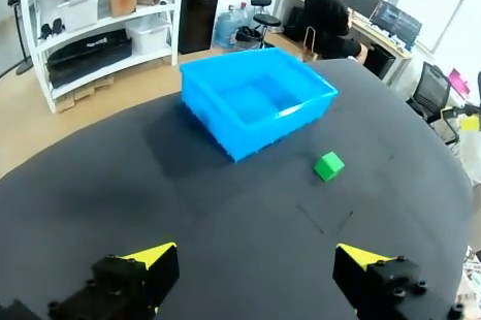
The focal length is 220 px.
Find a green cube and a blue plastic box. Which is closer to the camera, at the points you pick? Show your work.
Green cube: at (329, 165), depth ≈ 30.3 cm
Blue plastic box: at (251, 96), depth ≈ 39.2 cm
Comparison: 30.3 < 39.2
Answer: green cube
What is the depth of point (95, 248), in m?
0.187
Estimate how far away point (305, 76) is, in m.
0.389
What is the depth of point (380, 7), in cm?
174.2
